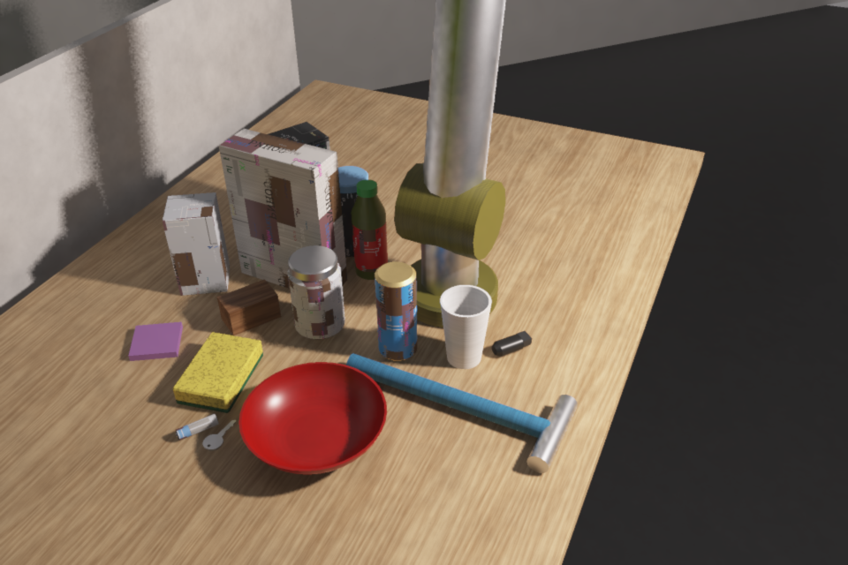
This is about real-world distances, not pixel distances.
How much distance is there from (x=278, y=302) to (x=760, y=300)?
1876 millimetres

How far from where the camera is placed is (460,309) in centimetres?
107.8

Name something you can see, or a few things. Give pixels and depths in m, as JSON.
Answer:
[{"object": "battery", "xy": [196, 426], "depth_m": 0.984}, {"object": "cup", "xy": [465, 327], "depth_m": 1.024}]

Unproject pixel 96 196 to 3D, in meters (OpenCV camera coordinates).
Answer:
(-0.554, -0.146, 1.363)

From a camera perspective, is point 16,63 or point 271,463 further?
point 16,63

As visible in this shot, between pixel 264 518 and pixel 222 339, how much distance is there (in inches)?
11.25

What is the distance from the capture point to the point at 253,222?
46.11 inches

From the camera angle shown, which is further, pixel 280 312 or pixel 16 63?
pixel 16 63

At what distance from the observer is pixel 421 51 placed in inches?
148.93

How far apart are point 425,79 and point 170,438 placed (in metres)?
3.13

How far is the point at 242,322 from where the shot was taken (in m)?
1.13

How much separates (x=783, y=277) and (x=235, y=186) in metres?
2.07

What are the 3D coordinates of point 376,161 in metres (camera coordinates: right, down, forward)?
(-0.090, -0.229, 1.527)

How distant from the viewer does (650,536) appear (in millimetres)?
1855

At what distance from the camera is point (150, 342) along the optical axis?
111.2cm

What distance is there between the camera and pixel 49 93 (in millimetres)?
1219

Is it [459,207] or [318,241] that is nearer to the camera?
[459,207]

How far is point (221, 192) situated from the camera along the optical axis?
1.44 m
